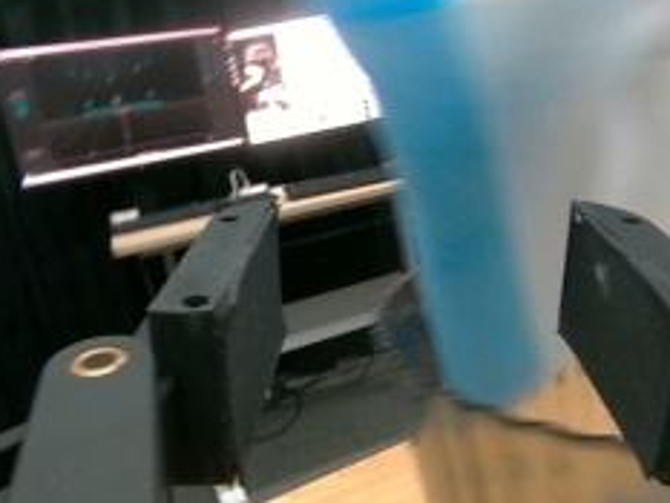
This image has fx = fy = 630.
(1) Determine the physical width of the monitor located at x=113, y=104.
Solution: 35.1 cm
